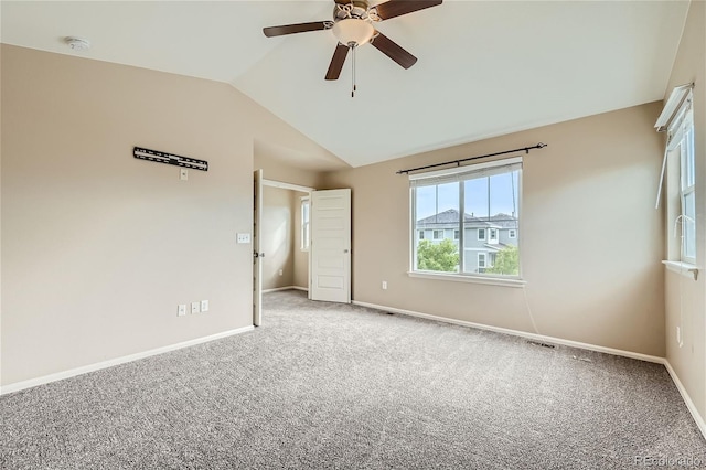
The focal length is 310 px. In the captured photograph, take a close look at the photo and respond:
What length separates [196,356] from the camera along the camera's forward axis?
118 inches

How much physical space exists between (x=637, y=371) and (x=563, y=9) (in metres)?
2.95

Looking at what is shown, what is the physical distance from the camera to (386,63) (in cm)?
296

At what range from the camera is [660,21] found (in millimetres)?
2129

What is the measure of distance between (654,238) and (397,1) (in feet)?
10.0

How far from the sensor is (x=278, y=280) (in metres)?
6.85

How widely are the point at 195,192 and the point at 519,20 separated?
3.37 meters

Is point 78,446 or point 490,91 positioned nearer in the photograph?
point 78,446

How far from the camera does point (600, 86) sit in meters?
2.76

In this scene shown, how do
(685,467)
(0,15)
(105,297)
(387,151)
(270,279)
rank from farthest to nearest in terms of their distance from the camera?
(270,279) → (387,151) → (105,297) → (0,15) → (685,467)

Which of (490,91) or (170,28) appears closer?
(170,28)

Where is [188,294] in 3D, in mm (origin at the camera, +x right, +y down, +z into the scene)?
(-1781, 637, 3320)

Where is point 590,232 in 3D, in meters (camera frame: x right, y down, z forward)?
(2.40, -0.03, 3.11)

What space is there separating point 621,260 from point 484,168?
1.69 m

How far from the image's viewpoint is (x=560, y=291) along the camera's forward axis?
3299mm

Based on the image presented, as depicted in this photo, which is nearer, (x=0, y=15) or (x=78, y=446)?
(x=78, y=446)

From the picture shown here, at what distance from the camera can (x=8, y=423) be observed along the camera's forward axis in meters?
1.93

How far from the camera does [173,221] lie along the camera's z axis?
321 cm

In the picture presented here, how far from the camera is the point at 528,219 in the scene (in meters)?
3.49

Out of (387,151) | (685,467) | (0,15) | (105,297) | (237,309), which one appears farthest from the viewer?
(387,151)

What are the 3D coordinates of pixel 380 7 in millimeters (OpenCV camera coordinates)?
(169, -1426, 1925)

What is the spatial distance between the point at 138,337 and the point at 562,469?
3429mm

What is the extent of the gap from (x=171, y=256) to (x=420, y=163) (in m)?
3.40
